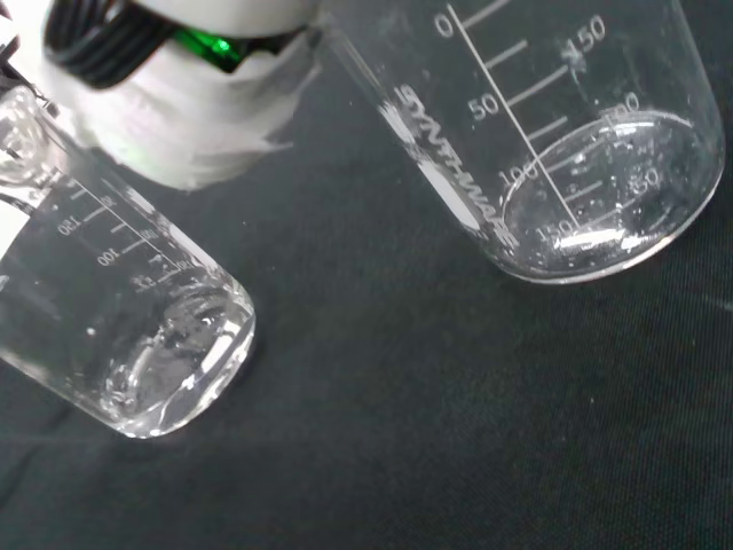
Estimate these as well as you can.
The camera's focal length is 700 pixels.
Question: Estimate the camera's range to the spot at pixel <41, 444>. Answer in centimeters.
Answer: 27.4

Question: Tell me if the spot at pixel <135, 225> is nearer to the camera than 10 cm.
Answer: no

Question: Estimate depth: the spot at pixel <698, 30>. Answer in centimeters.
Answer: 20.8

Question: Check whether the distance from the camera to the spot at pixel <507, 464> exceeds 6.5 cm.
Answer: yes

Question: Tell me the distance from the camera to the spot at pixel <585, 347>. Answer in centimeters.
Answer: 15.6

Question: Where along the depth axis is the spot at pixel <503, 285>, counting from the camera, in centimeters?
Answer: 18.4

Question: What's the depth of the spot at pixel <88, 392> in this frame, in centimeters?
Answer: 21.3

